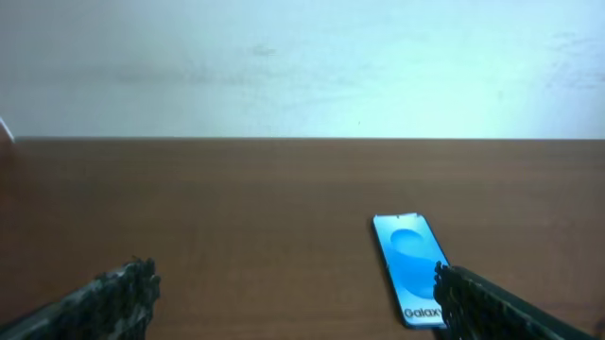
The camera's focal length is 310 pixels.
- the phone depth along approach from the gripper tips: 22.4 cm.
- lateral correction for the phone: Right.
